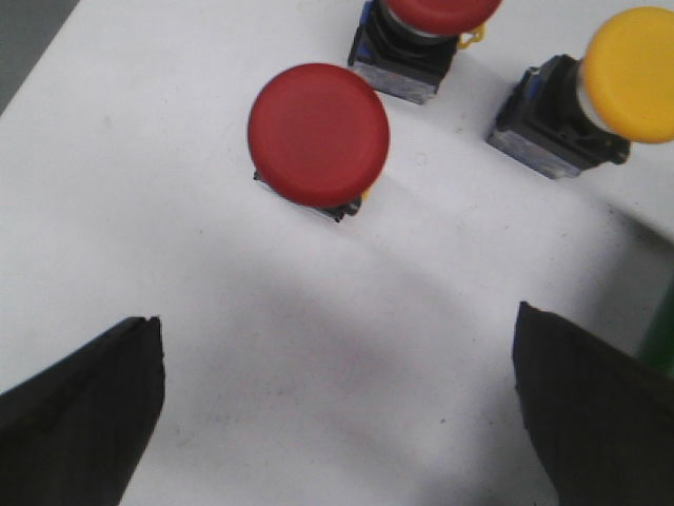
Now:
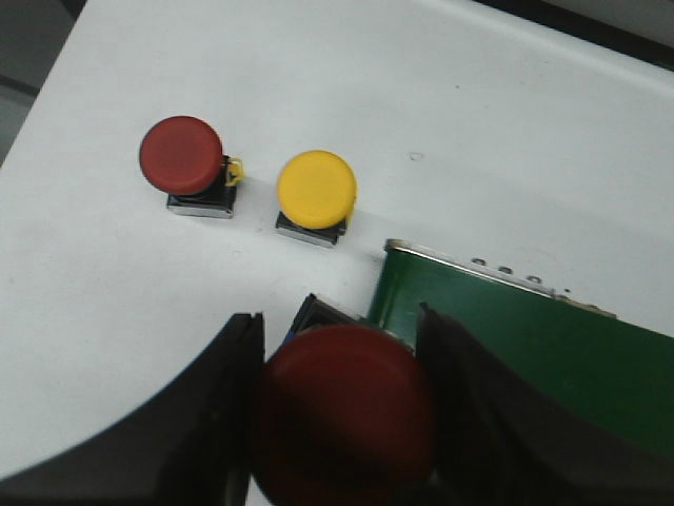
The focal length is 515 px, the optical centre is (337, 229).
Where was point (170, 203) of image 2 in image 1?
[355, 57]
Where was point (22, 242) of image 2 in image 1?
[128, 71]
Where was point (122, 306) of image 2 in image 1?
[252, 194]
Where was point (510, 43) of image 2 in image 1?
out of view
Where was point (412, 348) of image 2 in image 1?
out of view
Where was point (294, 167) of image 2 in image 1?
[631, 28]
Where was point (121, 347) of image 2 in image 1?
[242, 250]
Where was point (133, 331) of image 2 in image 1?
[261, 232]
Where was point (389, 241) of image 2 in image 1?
out of view
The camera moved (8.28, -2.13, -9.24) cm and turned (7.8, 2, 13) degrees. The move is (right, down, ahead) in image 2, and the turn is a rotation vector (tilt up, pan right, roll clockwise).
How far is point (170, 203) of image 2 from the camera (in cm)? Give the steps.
Same point in image 1: (355, 57)
Lens distortion: small
With the camera's turn undone = (355, 57) rotated by (-7.8, -2, -13) degrees = (307, 134)
Parallax in x = 307 - 170 = 137 px
Pixels from centre = 307 - 337 = -30 px
Depth = (focal length · move right - pixels from centre · move ahead) / parallax = (515 · 8.28 - (-30) · (-9.24)) / 137 = (4264.2 - 277.2) / 137 = 3987 / 137 = 29.1 cm
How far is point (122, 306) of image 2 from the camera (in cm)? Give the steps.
Same point in image 1: (252, 194)
Lens distortion: small
With the camera's turn undone = (252, 194) rotated by (-7.8, -2, -13) degrees = (236, 286)
Parallax in x = 236 - 122 = 114 px
Pixels from centre = 236 - 337 = -101 px
Depth = (focal length · move right - pixels from centre · move ahead) / parallax = (515 · 8.28 - (-101) · (-9.24)) / 114 = (4264.2 - 933.24) / 114 = 3330.96 / 114 = 29.2 cm
